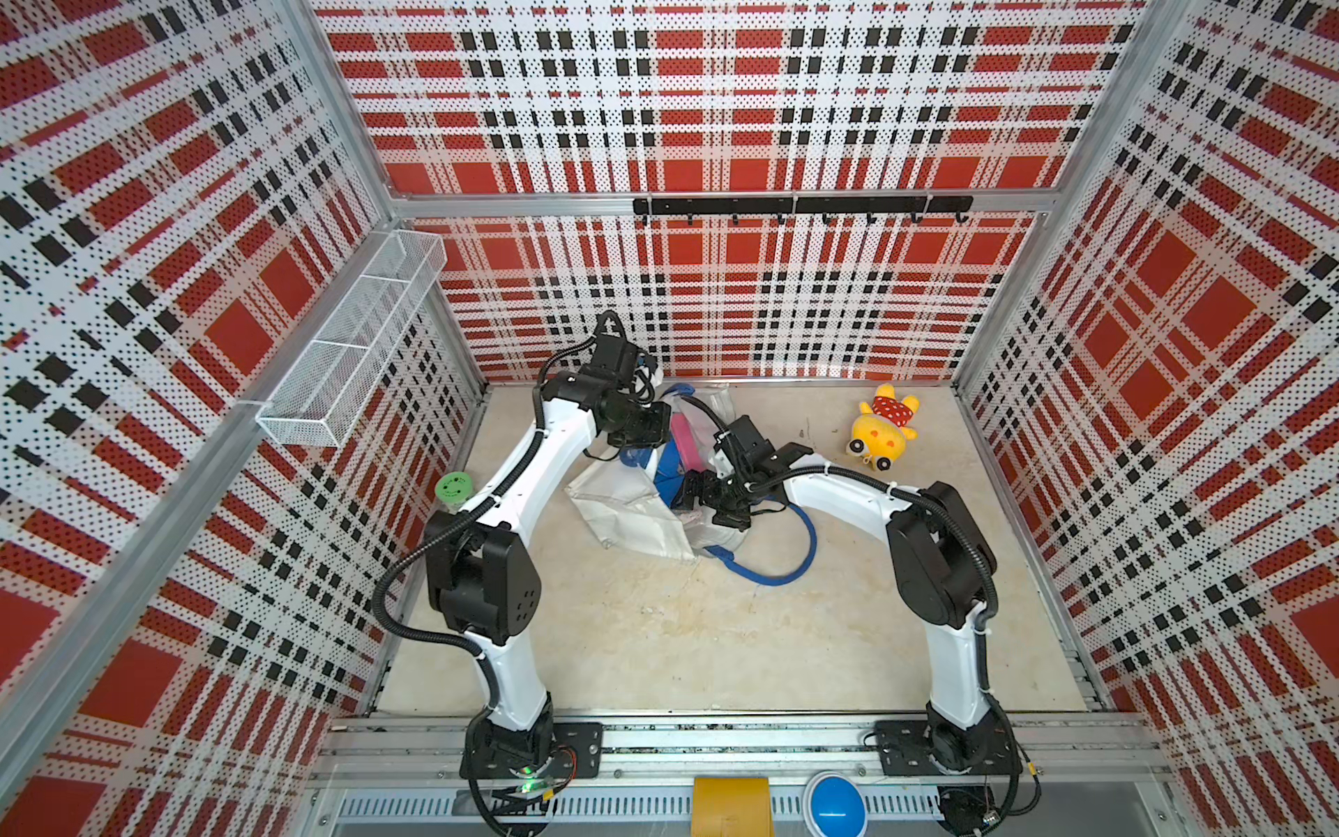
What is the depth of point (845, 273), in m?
1.06
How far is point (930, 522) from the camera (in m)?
0.58
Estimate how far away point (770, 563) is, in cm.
94.5
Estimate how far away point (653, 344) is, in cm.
121.5
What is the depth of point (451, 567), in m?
0.49
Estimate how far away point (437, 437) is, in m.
1.11
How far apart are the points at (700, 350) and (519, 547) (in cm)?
83.1
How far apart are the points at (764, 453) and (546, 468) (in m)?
0.34
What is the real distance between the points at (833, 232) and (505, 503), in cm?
79.9
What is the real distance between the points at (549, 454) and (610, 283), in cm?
62.4
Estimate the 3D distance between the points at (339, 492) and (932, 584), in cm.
85.4
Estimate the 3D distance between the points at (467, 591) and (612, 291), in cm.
74.5
